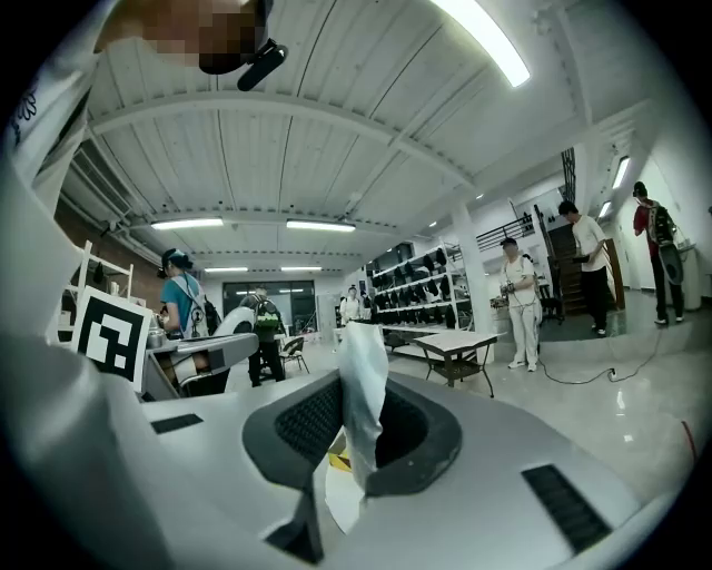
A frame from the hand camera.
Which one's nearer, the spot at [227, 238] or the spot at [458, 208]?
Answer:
The spot at [458, 208].
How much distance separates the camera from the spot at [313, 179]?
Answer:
2.19 m.
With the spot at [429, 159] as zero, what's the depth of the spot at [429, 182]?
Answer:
0.68 m.
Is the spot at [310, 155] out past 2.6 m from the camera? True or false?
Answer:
False.
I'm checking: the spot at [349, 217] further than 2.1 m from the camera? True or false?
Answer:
True.
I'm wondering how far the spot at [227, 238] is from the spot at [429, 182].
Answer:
4.40 m.
